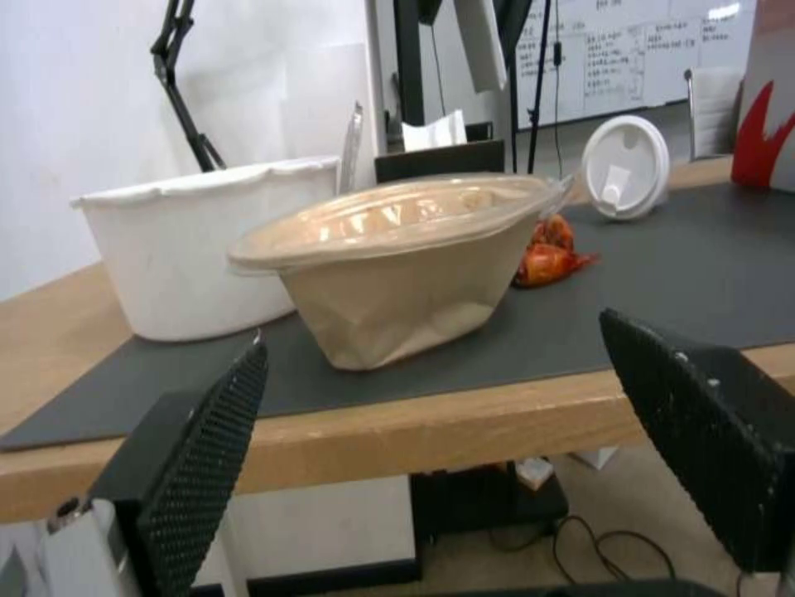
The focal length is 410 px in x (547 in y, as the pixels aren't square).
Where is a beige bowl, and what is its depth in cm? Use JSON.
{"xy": [397, 257], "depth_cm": 19.6}
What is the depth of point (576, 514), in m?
1.180
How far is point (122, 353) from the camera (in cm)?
31.4
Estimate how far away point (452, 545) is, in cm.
114.4
